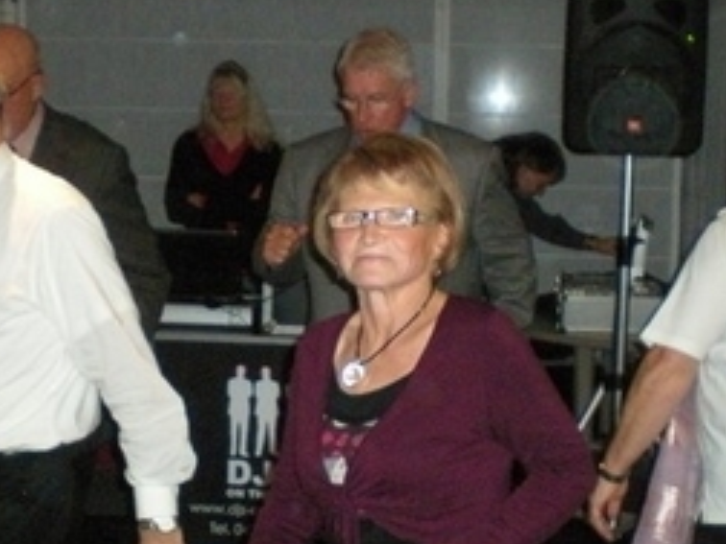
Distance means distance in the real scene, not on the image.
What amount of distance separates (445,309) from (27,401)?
0.76m

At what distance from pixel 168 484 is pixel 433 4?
24.8 ft

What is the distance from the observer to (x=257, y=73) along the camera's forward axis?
34.8 feet

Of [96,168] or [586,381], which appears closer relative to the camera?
[96,168]

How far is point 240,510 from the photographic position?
679 centimetres

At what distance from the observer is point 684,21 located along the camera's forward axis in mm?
6760

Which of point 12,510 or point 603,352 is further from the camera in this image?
point 603,352

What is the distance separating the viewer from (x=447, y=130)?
491 cm

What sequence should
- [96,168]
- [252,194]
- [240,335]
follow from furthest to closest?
[252,194]
[240,335]
[96,168]

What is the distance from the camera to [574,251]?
10.3 metres

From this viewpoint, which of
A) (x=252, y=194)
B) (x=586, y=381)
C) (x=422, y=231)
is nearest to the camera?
(x=422, y=231)

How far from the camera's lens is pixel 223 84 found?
9.64 meters

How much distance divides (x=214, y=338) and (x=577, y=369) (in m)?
1.97

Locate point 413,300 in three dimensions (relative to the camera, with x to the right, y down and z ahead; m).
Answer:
(0.08, 0.04, 3.02)

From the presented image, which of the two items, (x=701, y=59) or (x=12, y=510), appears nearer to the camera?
(x=12, y=510)

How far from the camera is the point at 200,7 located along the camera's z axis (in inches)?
418

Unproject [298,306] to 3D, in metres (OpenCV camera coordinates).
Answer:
(-0.22, 0.12, 6.71)

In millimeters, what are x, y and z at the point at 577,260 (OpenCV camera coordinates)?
(1144, -61, 10416)

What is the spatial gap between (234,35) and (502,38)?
1.46 metres

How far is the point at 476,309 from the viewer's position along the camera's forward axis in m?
3.01

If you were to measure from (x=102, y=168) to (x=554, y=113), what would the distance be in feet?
19.3

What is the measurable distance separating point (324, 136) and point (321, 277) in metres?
0.41

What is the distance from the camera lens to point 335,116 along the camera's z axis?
10634mm
